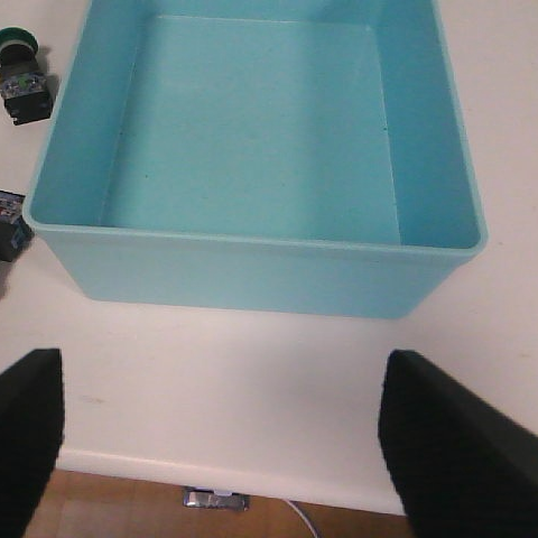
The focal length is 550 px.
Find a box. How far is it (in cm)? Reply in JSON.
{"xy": [250, 154], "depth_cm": 43.5}
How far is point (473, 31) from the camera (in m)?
0.519
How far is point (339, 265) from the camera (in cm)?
29.7
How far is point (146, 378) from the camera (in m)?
0.350
